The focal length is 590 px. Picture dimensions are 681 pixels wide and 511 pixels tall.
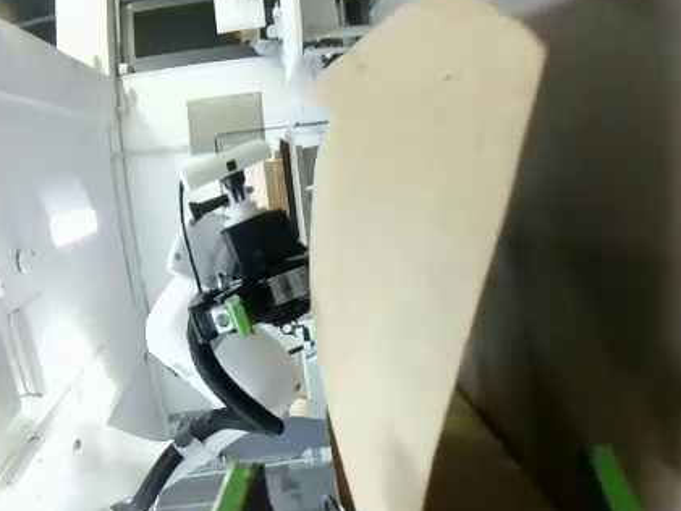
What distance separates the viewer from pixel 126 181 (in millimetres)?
5532

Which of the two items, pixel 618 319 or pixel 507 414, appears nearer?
pixel 618 319

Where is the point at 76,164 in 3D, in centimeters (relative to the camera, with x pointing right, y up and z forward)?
(-209.5, 74.2, 427.0)

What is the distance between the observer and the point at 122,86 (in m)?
5.35

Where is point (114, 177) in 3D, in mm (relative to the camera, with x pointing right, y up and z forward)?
(-2168, 766, 5260)

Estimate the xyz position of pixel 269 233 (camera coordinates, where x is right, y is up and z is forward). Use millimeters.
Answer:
(-58, 18, 467)

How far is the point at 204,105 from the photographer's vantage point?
554.7 cm

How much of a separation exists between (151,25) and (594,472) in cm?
600.6

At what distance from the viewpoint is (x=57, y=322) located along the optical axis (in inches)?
141.66

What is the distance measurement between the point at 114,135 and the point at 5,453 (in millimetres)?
3478

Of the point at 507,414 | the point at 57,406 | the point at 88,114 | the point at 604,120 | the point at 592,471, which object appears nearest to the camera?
the point at 592,471

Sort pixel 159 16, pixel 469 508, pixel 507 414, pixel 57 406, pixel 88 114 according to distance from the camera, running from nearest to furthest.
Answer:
pixel 469 508 < pixel 507 414 < pixel 57 406 < pixel 88 114 < pixel 159 16

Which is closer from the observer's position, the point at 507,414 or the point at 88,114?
the point at 507,414

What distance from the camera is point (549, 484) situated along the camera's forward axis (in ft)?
0.79

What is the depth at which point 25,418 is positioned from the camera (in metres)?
2.89

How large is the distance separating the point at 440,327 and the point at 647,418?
3.39 inches

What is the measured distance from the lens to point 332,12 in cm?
136.1

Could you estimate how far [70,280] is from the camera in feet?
12.85

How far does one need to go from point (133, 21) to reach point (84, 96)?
125.7 centimetres

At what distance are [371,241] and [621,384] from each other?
3.87 inches

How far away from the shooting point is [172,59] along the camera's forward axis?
5377mm

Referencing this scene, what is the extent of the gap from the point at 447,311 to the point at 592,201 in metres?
0.09

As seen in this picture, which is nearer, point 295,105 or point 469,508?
point 469,508
